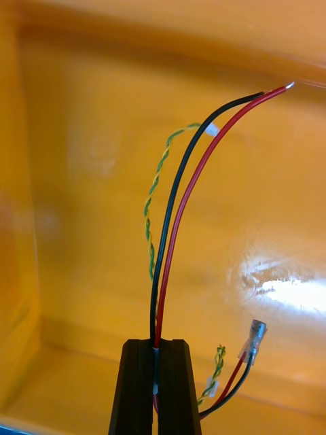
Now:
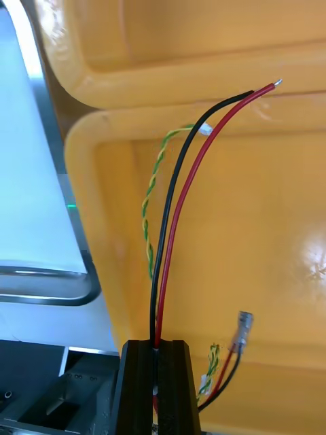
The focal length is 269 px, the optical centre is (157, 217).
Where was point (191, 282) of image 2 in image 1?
[83, 262]
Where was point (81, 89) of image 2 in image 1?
out of view
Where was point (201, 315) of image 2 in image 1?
[91, 303]
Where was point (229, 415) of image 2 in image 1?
[98, 422]
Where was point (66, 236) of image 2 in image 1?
out of view
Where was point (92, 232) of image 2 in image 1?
out of view
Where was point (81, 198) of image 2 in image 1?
out of view
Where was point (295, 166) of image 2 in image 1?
[226, 140]
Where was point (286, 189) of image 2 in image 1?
[210, 169]
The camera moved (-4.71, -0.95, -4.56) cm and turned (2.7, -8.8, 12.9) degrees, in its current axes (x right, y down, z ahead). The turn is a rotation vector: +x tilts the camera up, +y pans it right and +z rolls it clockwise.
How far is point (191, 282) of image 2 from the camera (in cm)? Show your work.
In image 1: (83, 262)
Lens distortion: small
Without the rotation = (83, 262) rotated by (-2.7, 8.8, -12.9) degrees = (138, 284)
Shift in x = 138 - 191 = -53 px
Pixels from centre = 138 - 157 = -19 px
Depth = (focal length * move right - pixels from centre * move ahead) / shift = (269 * (-4.71) - (-19) * (-4.56)) / (-53) = (-1266.99 - 86.64) / (-53) = -1353.63 / (-53) = 25.5 cm
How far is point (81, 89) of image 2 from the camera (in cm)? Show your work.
In image 1: out of view, so can't triangulate
Depth ≈ 12.2 cm
